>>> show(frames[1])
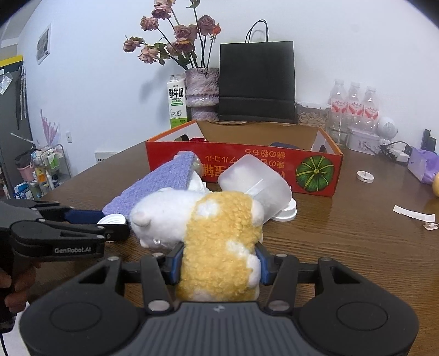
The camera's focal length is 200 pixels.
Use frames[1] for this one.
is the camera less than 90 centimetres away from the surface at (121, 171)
Yep
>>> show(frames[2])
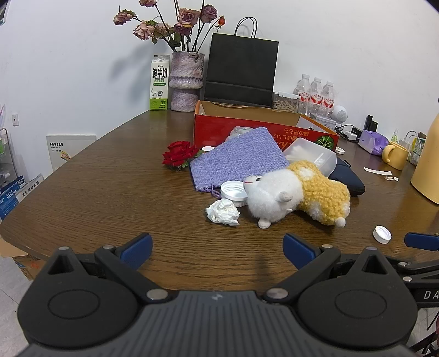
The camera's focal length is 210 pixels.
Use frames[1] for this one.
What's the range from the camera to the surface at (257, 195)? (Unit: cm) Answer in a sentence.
The surface at (257, 195) is at a depth of 20.9 centimetres.
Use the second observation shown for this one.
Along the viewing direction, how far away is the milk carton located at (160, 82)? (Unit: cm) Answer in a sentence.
Seen from the camera, the milk carton located at (160, 82) lies at a depth of 71.1 centimetres.
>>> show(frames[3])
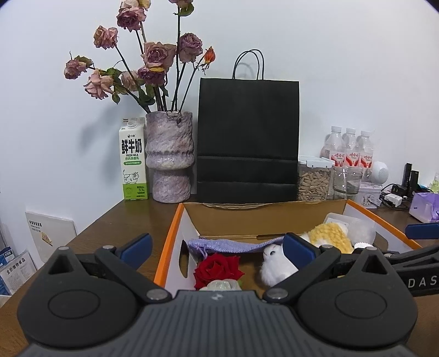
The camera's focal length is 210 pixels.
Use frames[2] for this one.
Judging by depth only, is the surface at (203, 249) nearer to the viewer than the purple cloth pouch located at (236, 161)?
Yep
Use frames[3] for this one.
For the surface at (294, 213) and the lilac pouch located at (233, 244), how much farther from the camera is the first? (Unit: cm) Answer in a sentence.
The surface at (294, 213) sits deeper in the scene than the lilac pouch located at (233, 244), by 9.1 centimetres.
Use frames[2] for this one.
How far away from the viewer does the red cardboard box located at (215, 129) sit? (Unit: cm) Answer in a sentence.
The photo places the red cardboard box located at (215, 129) at a depth of 38.8 centimetres.
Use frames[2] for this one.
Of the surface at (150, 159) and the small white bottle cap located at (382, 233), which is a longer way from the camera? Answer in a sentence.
Of the surface at (150, 159) and the small white bottle cap located at (382, 233), the one sitting further away is the surface at (150, 159).
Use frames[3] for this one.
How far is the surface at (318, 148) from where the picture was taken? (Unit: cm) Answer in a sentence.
The camera sees the surface at (318, 148) at a depth of 58.5 centimetres.
